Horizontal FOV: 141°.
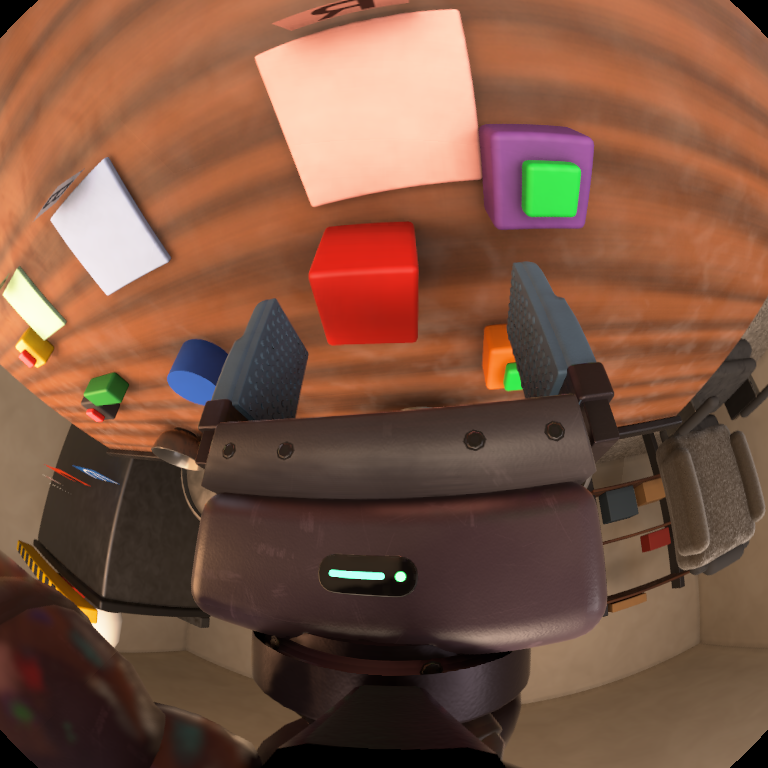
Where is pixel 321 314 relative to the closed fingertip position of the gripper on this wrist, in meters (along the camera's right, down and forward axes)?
(-0.036, -0.004, 0.023)

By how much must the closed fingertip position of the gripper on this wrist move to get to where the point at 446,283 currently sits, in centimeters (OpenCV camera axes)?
(3.5, -3.4, 6.3)

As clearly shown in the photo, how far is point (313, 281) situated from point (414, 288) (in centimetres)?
4.6

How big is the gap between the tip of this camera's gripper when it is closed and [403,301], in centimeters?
1.7

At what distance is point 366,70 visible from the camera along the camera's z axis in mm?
84

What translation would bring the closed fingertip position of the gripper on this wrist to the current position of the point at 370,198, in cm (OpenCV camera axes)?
(-1.2, -6.8, 1.7)

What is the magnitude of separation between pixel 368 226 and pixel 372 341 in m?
0.063

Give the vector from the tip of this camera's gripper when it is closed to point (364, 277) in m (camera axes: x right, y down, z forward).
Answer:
(-0.014, -0.016, 0.004)

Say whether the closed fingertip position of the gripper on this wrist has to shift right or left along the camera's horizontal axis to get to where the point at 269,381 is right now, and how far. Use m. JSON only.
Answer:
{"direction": "left", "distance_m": 0.049}

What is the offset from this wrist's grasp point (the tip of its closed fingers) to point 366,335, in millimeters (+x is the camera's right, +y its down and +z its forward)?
(-15, 5, 35)

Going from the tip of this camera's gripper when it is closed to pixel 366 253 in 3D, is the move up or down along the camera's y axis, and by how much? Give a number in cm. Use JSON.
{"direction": "up", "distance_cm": 3.0}

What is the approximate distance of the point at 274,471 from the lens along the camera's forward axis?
6.8cm

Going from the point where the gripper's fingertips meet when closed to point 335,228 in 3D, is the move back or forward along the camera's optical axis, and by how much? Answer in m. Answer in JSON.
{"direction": "forward", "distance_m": 0.027}

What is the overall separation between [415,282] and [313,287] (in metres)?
0.047

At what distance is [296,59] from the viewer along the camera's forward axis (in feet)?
0.253

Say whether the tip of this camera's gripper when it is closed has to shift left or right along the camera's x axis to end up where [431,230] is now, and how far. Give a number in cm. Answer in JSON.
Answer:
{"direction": "right", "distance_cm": 2.1}

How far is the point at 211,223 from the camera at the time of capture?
15.1 cm

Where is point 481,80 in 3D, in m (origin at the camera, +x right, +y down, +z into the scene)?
(0.044, -0.136, 0.087)

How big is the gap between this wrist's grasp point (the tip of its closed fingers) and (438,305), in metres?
0.089

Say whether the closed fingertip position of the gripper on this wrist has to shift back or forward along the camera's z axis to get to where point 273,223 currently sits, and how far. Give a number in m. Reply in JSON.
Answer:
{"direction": "forward", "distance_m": 0.028}
